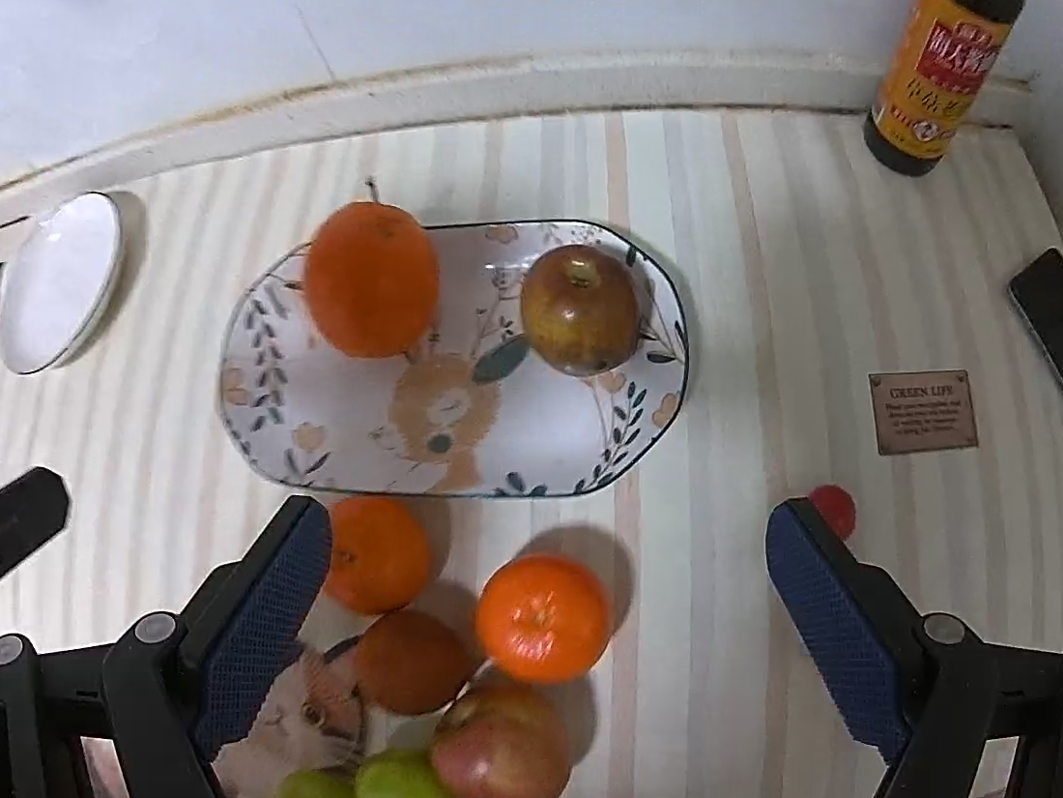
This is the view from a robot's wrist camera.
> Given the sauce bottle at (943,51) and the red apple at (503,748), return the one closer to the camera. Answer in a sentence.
The nearer one is the red apple.
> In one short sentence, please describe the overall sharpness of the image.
The image is somewhat soft and grainy, although the main objects remain recognisable.
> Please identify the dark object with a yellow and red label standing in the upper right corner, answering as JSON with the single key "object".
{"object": "bottle"}
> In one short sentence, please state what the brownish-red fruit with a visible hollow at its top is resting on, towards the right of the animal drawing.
It is resting on the decorated plate.
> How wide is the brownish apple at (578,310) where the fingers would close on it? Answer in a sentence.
I'd estimate 6.0cm.
